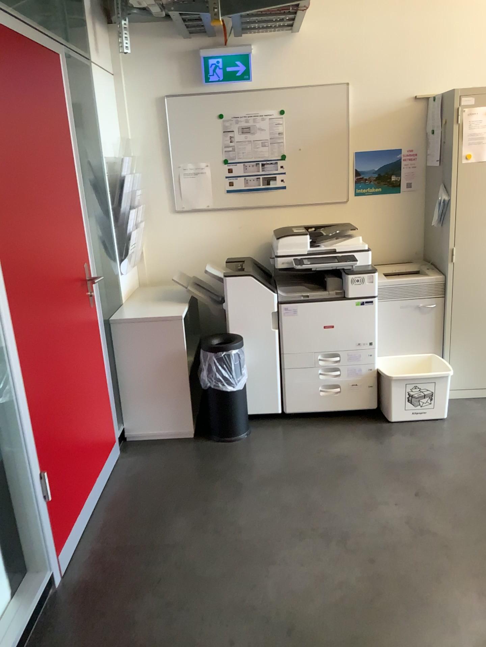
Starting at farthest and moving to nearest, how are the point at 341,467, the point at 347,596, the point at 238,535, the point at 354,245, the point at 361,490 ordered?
the point at 354,245, the point at 341,467, the point at 361,490, the point at 238,535, the point at 347,596

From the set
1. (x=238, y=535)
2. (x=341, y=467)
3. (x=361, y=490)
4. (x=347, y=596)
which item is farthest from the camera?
(x=341, y=467)

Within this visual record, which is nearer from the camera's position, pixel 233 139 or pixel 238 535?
pixel 238 535

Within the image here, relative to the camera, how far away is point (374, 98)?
3504 mm

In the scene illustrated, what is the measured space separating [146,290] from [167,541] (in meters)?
1.83

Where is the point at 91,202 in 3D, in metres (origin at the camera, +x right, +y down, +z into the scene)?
(-0.83, -0.63, 2.94)

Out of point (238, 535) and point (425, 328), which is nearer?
point (238, 535)

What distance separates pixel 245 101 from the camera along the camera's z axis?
11.5ft

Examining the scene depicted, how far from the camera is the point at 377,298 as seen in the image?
3.29 meters

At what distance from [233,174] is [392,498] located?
2.27 m

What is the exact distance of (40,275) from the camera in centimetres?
215

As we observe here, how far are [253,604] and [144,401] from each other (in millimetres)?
1451

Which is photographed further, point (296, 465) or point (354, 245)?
point (354, 245)

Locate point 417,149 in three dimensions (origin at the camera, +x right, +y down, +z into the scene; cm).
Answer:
(117, -112, 358)

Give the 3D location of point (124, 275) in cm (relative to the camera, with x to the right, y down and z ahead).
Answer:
(-83, -29, 377)

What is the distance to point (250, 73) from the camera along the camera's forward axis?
3473 mm

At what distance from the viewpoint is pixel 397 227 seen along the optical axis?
373 cm

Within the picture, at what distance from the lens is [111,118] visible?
3.46 metres

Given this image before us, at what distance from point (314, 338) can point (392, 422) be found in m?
0.69

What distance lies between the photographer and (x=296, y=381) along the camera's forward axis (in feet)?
10.9

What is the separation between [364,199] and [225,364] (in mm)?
1557

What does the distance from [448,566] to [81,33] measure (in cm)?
314

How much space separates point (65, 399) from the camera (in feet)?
7.74
